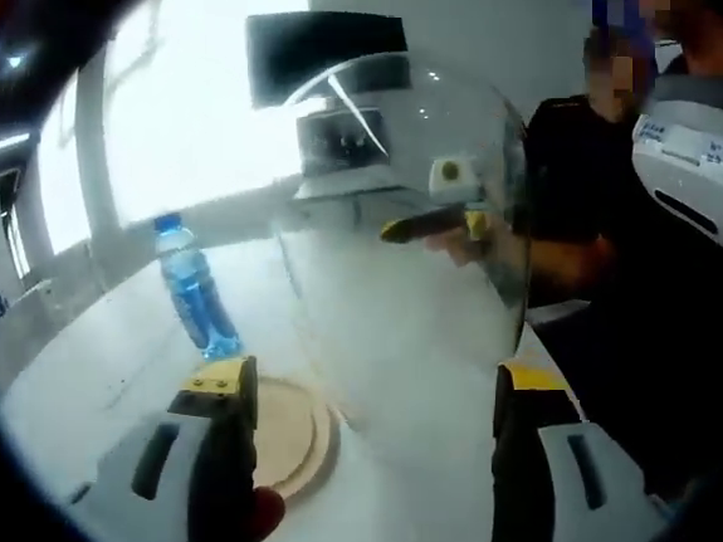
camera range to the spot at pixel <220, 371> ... 9.6 cm
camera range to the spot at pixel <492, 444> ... 17.3 cm
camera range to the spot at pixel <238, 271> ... 69.7 cm
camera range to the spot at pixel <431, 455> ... 18.2 cm
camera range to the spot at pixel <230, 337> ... 33.7 cm
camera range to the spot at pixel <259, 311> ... 47.0 cm
